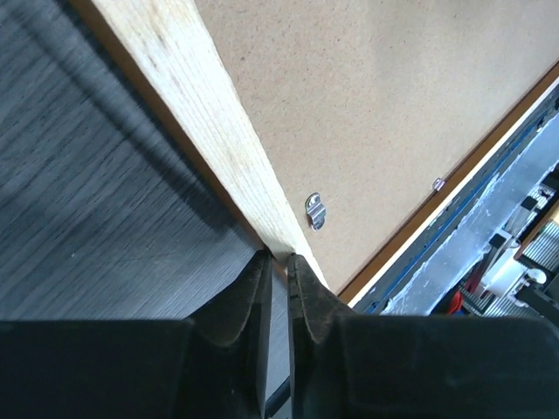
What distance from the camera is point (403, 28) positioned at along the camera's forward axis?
13.1 centimetres

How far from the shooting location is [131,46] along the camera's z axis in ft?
0.213

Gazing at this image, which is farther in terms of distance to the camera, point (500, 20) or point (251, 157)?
point (500, 20)

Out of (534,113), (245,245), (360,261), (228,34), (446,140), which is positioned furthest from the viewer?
(534,113)

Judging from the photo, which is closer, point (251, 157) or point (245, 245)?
point (251, 157)

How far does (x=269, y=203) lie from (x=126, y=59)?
2.26 inches

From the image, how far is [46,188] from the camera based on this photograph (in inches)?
3.43

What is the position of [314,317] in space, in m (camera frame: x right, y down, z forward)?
(0.008, 0.023, 0.082)

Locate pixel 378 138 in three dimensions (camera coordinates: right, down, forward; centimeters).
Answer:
(4.3, -3.1, 16.5)

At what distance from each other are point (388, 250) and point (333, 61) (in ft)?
0.570

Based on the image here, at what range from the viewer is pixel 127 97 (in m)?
0.088

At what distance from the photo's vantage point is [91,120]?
0.085 meters

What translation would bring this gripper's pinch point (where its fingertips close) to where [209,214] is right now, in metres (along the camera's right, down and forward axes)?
(-0.023, -0.017, -0.017)

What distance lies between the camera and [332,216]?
0.590 feet

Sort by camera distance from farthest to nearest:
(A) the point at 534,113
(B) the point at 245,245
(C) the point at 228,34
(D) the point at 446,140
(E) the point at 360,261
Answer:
(A) the point at 534,113 > (E) the point at 360,261 > (D) the point at 446,140 > (B) the point at 245,245 > (C) the point at 228,34

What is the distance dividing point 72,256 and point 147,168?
3.2 centimetres

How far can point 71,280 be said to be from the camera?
4.21 inches

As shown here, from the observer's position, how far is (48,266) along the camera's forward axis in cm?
9.9

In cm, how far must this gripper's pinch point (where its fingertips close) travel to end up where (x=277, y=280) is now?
4.7

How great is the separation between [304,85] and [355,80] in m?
0.025

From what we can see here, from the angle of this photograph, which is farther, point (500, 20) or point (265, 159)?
point (500, 20)

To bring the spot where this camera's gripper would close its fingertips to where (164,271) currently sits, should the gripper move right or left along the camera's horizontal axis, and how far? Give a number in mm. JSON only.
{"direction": "left", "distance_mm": 39}

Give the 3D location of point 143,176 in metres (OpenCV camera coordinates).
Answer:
(-0.037, -0.009, 0.104)

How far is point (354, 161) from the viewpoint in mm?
161

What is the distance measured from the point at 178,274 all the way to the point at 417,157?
0.466 ft

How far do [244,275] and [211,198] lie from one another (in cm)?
3.0

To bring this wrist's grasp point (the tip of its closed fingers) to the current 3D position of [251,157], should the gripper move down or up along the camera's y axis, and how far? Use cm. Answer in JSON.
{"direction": "up", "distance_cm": 3.2}
